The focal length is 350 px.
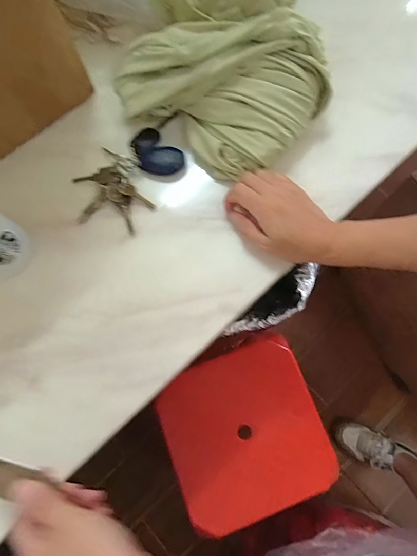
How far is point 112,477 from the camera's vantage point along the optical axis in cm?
87.0

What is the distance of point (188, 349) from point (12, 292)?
21.4 cm

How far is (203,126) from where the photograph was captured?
421mm

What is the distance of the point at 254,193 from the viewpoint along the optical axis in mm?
375

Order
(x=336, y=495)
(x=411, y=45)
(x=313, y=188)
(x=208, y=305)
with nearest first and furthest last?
(x=208, y=305) → (x=313, y=188) → (x=411, y=45) → (x=336, y=495)

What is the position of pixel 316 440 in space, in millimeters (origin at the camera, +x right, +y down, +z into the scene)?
(195, 287, 627)

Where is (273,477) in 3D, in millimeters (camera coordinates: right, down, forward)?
(116, 340, 611)

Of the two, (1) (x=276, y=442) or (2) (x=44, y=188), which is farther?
(1) (x=276, y=442)

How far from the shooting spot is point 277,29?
1.183 ft

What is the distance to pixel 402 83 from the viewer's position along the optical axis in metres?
0.457

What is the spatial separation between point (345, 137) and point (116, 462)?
0.871 metres

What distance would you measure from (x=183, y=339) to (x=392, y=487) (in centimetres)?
97.9

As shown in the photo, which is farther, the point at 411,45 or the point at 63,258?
the point at 411,45

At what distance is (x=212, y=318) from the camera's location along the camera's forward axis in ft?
1.279

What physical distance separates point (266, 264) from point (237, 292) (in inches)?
1.82

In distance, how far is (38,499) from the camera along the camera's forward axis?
0.947ft

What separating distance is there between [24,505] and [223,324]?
0.228 metres

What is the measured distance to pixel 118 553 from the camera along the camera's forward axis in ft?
0.854

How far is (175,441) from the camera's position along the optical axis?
613 millimetres

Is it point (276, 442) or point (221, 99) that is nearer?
point (221, 99)

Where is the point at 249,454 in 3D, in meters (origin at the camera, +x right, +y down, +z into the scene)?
(0.074, 0.305, 0.621)

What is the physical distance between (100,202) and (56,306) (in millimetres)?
130

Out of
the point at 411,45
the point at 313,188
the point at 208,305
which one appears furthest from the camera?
the point at 411,45
